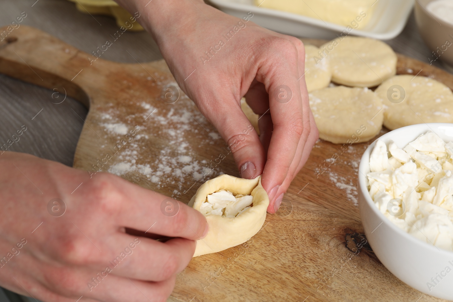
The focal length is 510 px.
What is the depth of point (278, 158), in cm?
37.9
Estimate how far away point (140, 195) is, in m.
0.298
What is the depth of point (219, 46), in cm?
41.8
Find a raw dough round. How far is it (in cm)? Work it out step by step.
Location: (234, 225)
Opposite edges: (203, 254), (258, 176)
Size in the image = √((258 − 203)² + (254 − 176)²) = 95 px
Physical size ≈ 6.8 cm
Depth = focal length × physical size ÷ size in the image = 510 × 6.8 ÷ 95 = 36.5 cm
